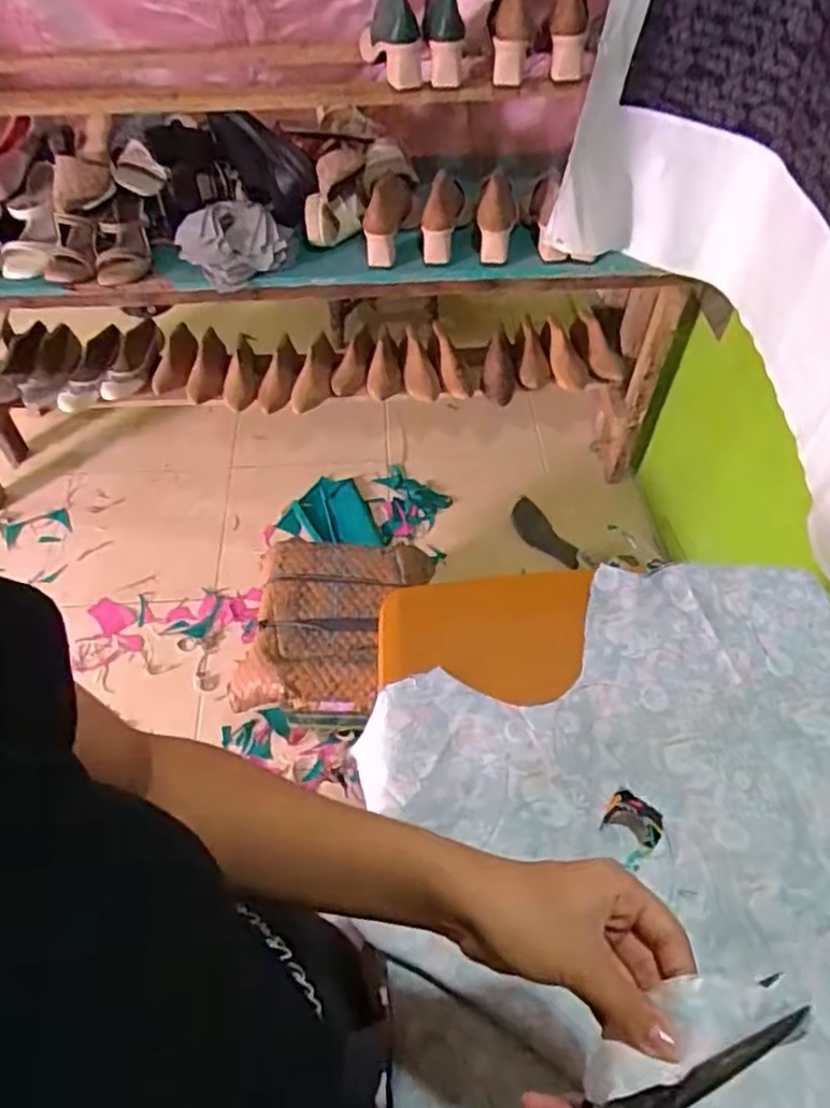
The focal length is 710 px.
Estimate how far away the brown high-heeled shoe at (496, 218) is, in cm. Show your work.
Edges: (496, 170), (496, 265)
Real span parallel to the image plane ≈ 16.6 cm
Span in the image = 265 - 170 = 95 px
Distance = focal length · real span / span in the image = 710 · 16.6 / 95 = 124.1 cm
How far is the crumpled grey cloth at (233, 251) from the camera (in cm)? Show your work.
Edges: (174, 244), (292, 244)
Real span parallel to the image plane ≈ 21.1 cm
Span in the image = 292 - 174 = 118 px
Distance = focal length · real span / span in the image = 710 · 21.1 / 118 = 127.0 cm
